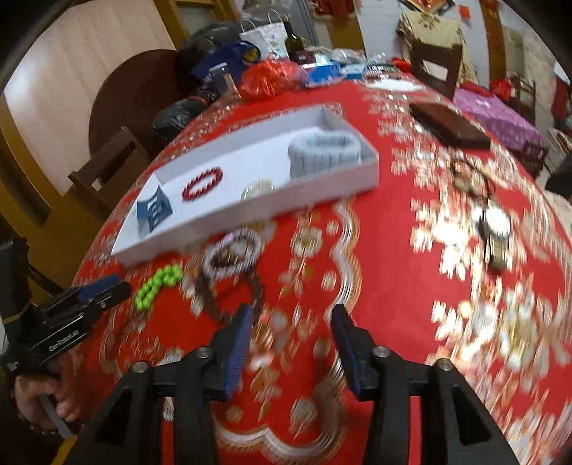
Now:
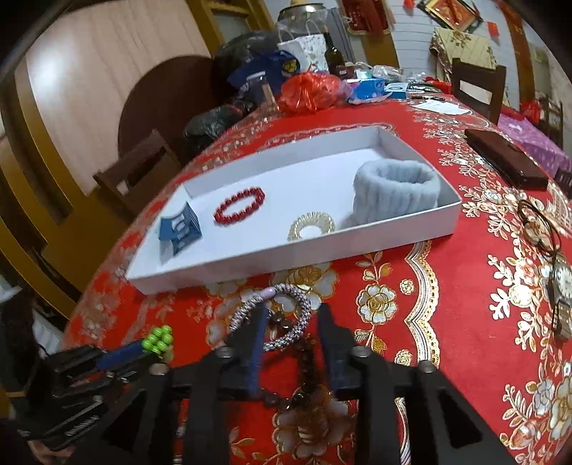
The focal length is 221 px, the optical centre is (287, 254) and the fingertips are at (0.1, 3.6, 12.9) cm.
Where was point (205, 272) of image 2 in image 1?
[175, 237]
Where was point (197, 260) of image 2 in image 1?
[169, 229]
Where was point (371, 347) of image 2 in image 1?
[303, 274]
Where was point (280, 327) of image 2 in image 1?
[234, 267]
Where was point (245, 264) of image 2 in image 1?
[206, 226]
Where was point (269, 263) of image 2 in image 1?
[223, 221]
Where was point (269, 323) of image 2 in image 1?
[226, 265]
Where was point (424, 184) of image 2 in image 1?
[344, 148]
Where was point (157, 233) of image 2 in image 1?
[135, 214]
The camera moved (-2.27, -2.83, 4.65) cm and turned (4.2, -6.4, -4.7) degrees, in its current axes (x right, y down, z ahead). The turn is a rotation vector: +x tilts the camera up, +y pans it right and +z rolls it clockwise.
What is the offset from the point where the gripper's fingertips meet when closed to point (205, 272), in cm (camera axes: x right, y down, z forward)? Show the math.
In image 1: (175, 237)
Lens distortion: too large to triangulate
Estimated depth ≈ 18.2 cm
Right of the camera ≈ -7.1 cm
Down from the camera ≈ 1.5 cm
From the fingertips = (right, down, depth) - fingertips = (-7.1, 1.5, 18.2) - (0.1, 3.6, 12.9) = (-7.2, -2.1, 5.3) cm
Would closing now pinch that exact spot? no
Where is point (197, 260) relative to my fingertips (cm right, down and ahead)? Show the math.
In image 1: (169, 229)
Lens distortion: too large to triangulate
Estimated depth ≈ 22.9 cm
Right of the camera ≈ -9.9 cm
Down from the camera ≈ 0.7 cm
From the fingertips = (right, down, depth) - fingertips = (-9.9, 0.7, 22.9) - (0.1, 3.6, 12.9) = (-10.0, -2.9, 10.0) cm
Would closing now pinch that exact spot? no
